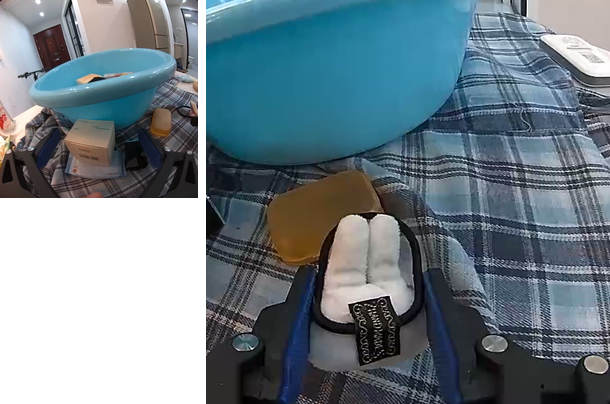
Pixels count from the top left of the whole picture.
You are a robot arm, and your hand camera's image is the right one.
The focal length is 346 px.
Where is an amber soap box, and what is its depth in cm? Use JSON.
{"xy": [321, 216], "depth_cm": 17.4}
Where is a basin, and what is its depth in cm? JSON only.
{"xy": [312, 90], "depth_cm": 16.2}
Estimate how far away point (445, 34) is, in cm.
17.2
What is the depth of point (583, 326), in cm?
12.4
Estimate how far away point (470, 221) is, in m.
0.173
